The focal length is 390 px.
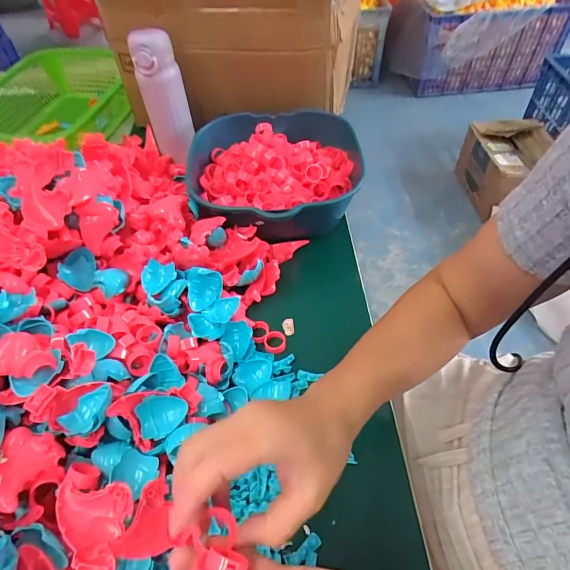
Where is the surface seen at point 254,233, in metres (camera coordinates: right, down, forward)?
(-0.041, -0.070, 0.536)

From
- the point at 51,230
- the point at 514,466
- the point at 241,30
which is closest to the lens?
the point at 514,466

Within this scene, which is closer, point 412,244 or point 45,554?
point 45,554

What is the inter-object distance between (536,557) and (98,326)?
44.1 centimetres

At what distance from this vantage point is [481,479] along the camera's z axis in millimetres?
346

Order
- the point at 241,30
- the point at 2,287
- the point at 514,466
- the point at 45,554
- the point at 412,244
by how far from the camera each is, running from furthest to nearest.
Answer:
1. the point at 412,244
2. the point at 241,30
3. the point at 2,287
4. the point at 514,466
5. the point at 45,554

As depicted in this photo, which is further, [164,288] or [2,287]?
[164,288]

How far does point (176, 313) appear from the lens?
0.46 m

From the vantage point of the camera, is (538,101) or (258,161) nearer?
(258,161)

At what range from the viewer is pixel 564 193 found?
0.27m

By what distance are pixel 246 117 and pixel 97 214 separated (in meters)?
0.31

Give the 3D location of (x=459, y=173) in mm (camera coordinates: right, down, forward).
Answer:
(772, -493, 1737)

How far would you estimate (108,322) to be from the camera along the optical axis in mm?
424

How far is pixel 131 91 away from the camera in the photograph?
2.444ft

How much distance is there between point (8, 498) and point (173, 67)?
0.57m

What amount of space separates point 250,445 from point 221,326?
243 millimetres

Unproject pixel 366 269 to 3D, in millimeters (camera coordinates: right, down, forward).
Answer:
(310, -59, 1484)

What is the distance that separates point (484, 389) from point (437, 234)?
1.21 metres

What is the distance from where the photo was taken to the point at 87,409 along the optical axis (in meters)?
0.35

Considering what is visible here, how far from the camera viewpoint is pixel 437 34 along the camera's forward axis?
230.3 centimetres

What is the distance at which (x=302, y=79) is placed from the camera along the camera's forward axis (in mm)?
762

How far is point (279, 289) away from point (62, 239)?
26.9cm

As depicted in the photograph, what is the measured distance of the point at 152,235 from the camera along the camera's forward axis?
1.644 feet
